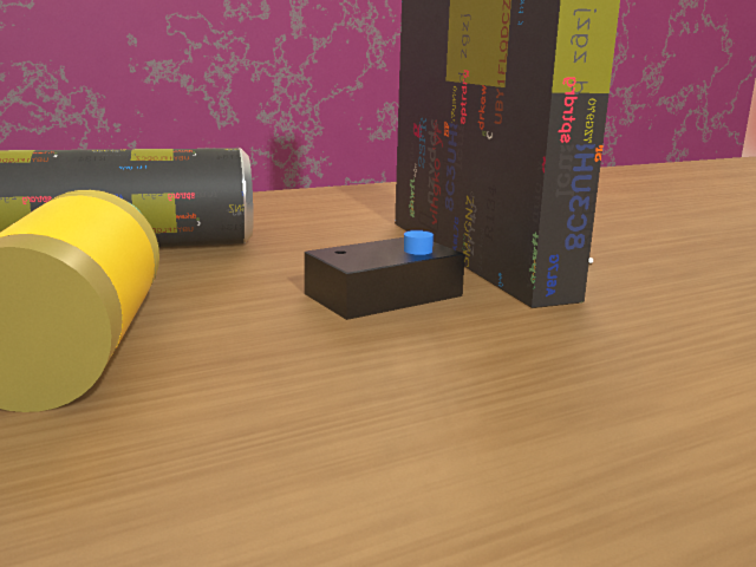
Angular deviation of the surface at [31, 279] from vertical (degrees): 0
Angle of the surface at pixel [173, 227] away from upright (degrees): 24
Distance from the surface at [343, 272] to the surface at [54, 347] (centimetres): 12
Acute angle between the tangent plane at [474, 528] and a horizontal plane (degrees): 0
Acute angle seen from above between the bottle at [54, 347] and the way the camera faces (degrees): 7
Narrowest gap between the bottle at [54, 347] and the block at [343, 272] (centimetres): 6
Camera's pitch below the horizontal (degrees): 18
